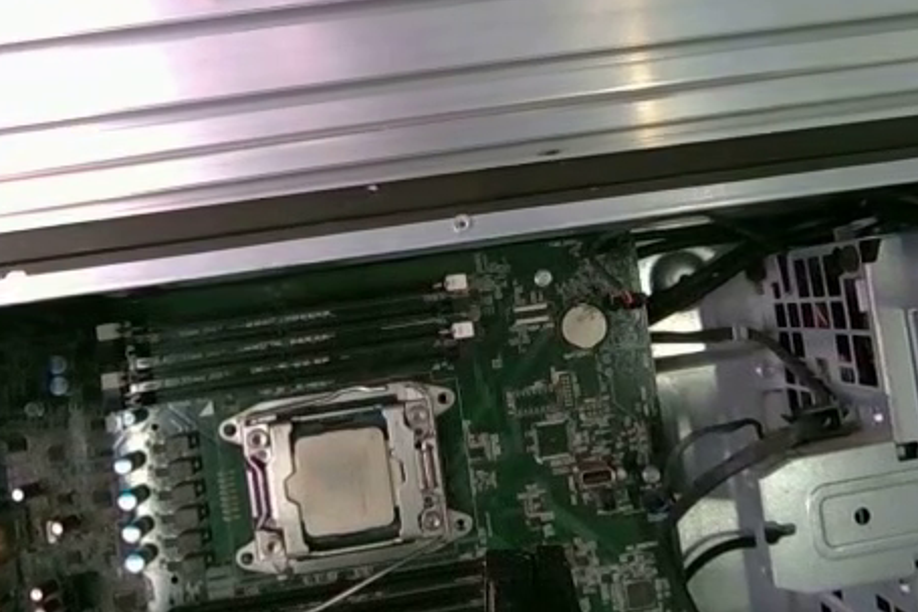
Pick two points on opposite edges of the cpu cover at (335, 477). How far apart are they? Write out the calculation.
Real span ~ 8.2 cm
Edges: (249, 490), (438, 463)
Span in the image = sqrt((438 - 249)**2 + (490 - 463)**2) = 191 px
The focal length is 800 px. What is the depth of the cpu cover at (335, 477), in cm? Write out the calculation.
Depth = focal length * real span / span in the image = 800 * 8.2 / 191 = 34.3 cm
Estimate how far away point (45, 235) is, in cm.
20.2
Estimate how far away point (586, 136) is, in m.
0.39
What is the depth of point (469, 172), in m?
0.21
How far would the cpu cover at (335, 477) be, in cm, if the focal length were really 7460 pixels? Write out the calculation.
Depth = focal length * real span / span in the image = 7460 * 8.2 / 191 = 320.3 cm
